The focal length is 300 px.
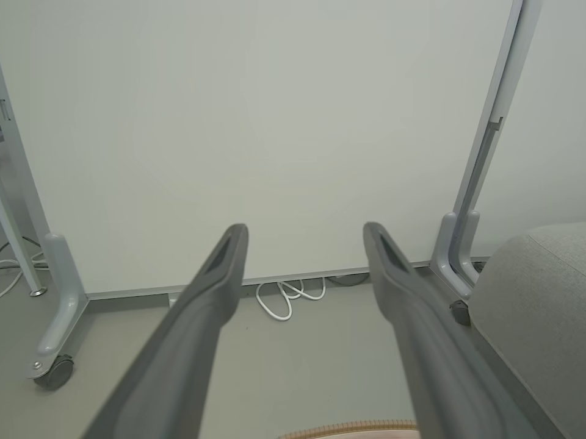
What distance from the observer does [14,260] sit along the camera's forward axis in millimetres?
953

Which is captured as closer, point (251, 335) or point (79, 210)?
point (79, 210)

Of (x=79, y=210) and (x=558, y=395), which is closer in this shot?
(x=558, y=395)

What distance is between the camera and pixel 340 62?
0.579 m

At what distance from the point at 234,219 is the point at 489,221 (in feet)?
2.409

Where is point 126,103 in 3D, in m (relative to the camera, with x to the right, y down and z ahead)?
(-0.303, -0.213, 0.562)

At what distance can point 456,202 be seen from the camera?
31.16 inches

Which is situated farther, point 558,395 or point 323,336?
point 323,336

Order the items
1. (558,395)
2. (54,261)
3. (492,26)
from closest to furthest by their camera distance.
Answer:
1. (558,395)
2. (492,26)
3. (54,261)

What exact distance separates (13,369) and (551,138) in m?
1.398

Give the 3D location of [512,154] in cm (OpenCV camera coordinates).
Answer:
(59.0, -17.5, 74.4)

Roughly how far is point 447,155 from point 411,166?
9.9 centimetres

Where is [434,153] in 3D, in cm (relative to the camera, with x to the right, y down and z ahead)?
(35.3, -16.3, 70.9)

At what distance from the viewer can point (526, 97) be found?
668 millimetres

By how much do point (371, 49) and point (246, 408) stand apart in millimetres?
747

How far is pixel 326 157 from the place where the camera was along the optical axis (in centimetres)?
66.9

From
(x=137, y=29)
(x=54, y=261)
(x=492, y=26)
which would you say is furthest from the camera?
(x=54, y=261)

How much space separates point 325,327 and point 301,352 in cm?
9.5

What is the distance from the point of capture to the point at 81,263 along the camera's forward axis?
0.704 meters

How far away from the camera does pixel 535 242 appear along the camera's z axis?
1.660ft

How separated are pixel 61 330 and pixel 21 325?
205 mm

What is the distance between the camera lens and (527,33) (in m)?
0.596

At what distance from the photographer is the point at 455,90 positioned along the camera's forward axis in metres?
0.639
